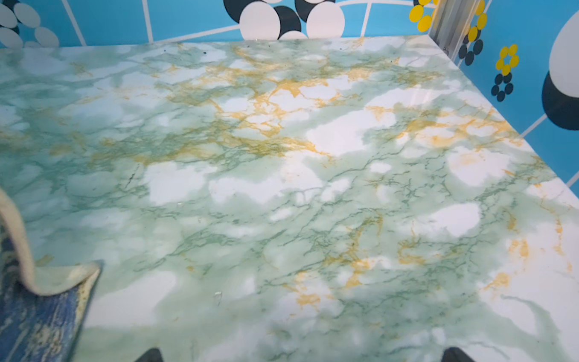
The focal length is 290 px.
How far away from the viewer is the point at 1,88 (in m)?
0.289

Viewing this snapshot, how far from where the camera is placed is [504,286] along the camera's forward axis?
17.4cm

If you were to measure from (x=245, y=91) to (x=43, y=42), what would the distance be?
284mm

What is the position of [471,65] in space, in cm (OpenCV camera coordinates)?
(26.0, -15.3, 41.4)

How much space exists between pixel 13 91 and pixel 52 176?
0.132 m

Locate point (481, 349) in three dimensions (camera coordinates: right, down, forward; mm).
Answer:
(105, 87, 149)

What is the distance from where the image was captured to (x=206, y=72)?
324 mm

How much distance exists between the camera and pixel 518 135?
0.895 feet

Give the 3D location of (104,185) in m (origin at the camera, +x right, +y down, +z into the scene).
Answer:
(-0.137, 0.003, 0.216)

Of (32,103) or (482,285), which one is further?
(32,103)

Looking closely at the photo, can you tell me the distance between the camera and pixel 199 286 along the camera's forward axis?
16.8 cm

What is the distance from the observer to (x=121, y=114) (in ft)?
0.890

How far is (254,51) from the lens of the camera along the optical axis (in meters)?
0.359

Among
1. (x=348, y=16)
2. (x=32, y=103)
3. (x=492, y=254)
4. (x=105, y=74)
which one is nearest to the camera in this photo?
(x=492, y=254)

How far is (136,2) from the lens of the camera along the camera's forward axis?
0.371 meters

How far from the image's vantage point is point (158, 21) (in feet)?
1.272

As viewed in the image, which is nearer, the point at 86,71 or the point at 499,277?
the point at 499,277

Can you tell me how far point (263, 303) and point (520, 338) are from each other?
0.480ft

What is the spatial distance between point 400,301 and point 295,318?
2.50 inches

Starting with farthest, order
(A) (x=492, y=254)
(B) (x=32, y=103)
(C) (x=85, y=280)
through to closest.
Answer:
(B) (x=32, y=103), (A) (x=492, y=254), (C) (x=85, y=280)

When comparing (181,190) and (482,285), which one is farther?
(181,190)

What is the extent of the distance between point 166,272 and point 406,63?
33.8 centimetres

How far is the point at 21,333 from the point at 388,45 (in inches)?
16.92
